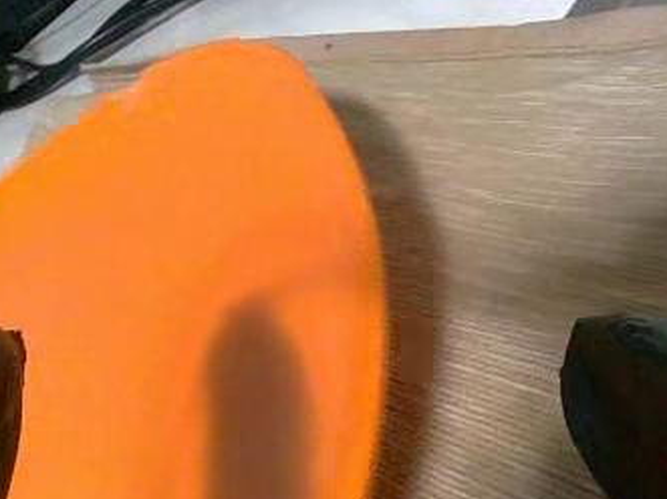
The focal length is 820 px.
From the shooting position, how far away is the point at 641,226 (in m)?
0.143

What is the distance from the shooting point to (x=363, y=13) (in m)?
0.328

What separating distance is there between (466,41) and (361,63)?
0.031 metres

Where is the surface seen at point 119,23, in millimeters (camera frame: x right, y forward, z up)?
(-117, 438, 124)

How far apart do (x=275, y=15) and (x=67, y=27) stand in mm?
193

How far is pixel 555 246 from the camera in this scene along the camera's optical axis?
15.0 centimetres

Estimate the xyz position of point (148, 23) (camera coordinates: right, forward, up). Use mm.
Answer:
(-101, 435, 122)

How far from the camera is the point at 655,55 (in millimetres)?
180

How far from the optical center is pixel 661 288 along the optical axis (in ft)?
0.429

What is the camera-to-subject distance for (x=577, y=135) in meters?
0.175

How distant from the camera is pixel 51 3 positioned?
54.0 cm

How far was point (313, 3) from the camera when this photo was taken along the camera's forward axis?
0.358m

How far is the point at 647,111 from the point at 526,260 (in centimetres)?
4.2

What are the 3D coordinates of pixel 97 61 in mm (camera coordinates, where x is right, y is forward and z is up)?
(-127, 429, 101)

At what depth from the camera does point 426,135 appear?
0.677 ft
